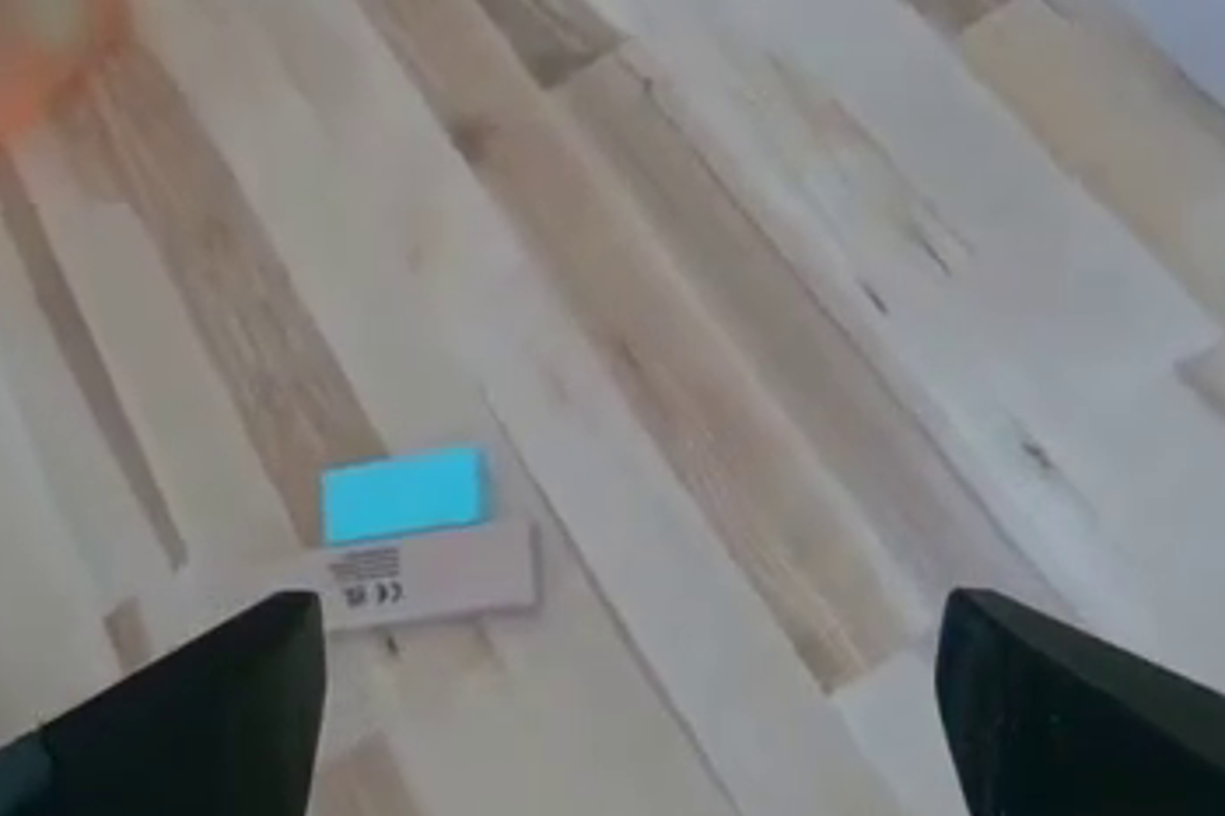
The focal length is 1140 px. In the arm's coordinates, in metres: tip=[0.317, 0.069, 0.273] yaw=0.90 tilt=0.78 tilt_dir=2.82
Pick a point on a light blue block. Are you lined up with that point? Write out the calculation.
Light blue block: at (400, 495)
Where the gripper would land if it went straight down: (845, 811)
Gap right in the image ≈ -0.148 m
Gap up in the image ≈ 0.112 m
Image right, in the arm's axes = (cos(yaw), sin(yaw)) = (cos(0.90), sin(0.90)) = (0.622, 0.783)
Image up, in the arm's axes = (-sin(yaw), cos(yaw)) = (-0.783, 0.622)
Move = gap right * image right + gap up * image up = -0.148 * (0.622, 0.783) + 0.112 * (-0.783, 0.622) = (-0.180, -0.046) m
Goal = tip + move = (0.317, 0.069) + (-0.180, -0.046) = (0.137, 0.023) m
Distance to move = sqrt((-0.180)^2 + (-0.046)^2) = 0.186 m
Lined up (within 0.02 m)? 0.186 >= 0.02, so no
